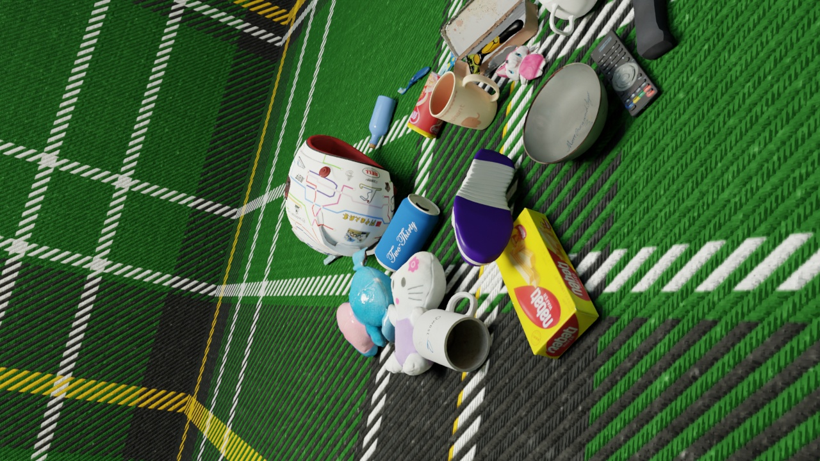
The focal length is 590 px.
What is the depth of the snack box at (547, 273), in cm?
80.6
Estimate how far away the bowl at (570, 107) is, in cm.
82.7
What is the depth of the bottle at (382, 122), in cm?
147.9
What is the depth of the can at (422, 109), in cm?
121.8
